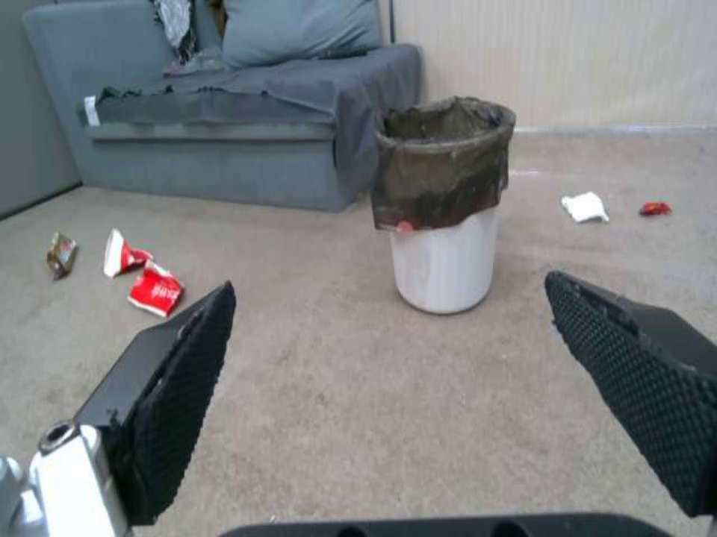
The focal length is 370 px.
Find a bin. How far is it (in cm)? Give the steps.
Position in the image: (445, 257)
Opposite edges: (372, 196), (498, 210)
Span in the image = √((498 - 372)² + (210 - 196)²) = 127 px
True span ≈ 22.1 cm
Depth = focal length · true span / span in the image = 370 · 22.1 / 127 = 64.4 cm
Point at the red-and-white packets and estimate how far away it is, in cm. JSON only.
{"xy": [154, 289], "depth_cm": 83.8}
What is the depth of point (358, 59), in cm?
128.3
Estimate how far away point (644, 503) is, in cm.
41.8
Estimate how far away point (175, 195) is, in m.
1.393
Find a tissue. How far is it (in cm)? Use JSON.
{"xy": [585, 207], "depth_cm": 93.0}
